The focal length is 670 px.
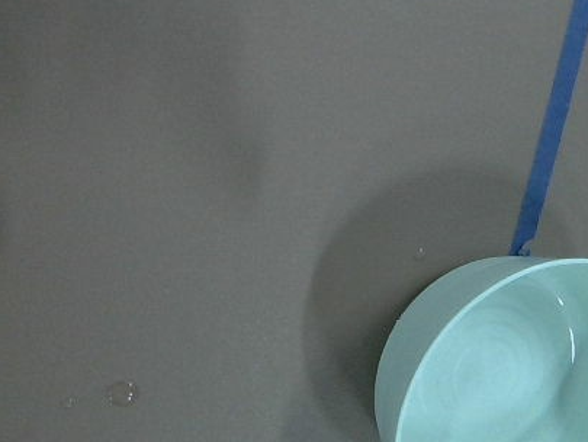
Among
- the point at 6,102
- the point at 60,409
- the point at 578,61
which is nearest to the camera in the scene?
the point at 6,102

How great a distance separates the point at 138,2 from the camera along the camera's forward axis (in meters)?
0.208

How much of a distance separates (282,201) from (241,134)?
27 mm

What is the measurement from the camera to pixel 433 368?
256 mm

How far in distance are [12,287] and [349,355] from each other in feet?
0.387

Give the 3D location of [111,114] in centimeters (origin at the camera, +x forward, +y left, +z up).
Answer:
(21.3, 5.7, 3.4)

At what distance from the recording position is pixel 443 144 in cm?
24.5

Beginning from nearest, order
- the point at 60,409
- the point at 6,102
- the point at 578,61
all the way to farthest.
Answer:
the point at 6,102, the point at 60,409, the point at 578,61

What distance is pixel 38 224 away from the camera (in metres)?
0.214

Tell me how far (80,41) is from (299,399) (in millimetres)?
144

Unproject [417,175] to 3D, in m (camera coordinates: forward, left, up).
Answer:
(0.245, -0.045, 0.017)

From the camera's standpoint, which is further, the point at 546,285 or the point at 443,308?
the point at 546,285

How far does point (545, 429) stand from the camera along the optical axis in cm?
27.4

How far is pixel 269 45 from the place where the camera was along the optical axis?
0.724 ft

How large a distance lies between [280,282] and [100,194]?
2.68 inches

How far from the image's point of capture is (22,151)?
209mm

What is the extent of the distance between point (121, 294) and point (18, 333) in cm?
3.3

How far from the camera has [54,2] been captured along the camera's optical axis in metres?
0.202

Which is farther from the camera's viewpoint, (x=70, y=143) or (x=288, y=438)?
(x=288, y=438)

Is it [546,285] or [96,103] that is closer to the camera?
[96,103]

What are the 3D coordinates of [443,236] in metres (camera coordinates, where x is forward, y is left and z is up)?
(0.253, -0.056, -0.006)

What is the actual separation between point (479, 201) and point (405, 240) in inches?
1.30

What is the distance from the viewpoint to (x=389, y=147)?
0.239 meters
